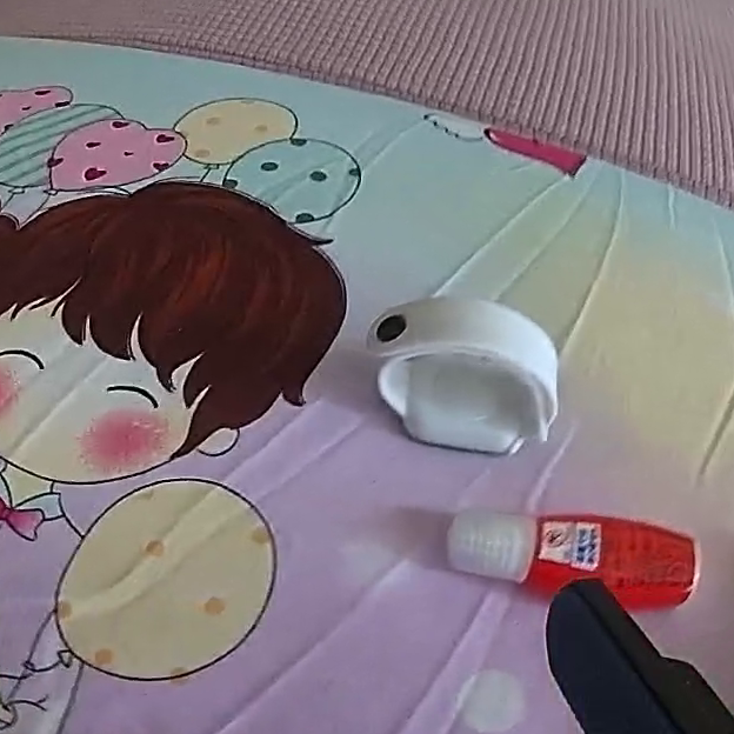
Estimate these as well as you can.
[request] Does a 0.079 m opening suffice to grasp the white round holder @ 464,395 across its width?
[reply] yes
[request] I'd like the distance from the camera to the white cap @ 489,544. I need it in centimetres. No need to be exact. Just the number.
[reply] 19
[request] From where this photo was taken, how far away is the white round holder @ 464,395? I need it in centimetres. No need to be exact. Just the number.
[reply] 22
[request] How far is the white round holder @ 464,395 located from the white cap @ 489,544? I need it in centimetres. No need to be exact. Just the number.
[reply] 5
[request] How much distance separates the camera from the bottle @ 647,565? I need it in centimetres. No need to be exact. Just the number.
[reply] 18
